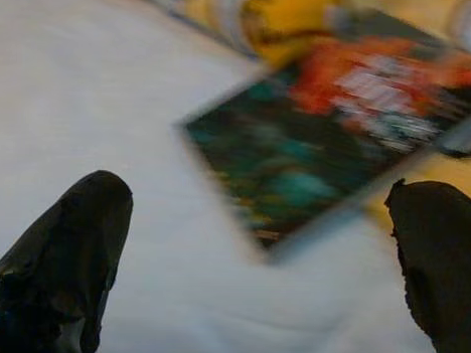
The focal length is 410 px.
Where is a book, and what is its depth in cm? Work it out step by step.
Position in the image: (294, 146)
Opposite edges: (223, 189), (454, 48)
Apparent size = √((454 - 223)² + (189 - 48)²) = 271 px
Real size ≈ 19.8 cm
Distance from the camera = focal length · real size / apparent size = 410 · 19.8 / 271 = 30.0 cm
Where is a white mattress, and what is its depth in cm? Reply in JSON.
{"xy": [47, 78], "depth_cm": 40.8}
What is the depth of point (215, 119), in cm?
32.1
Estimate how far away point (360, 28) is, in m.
0.328
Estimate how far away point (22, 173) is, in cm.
32.5
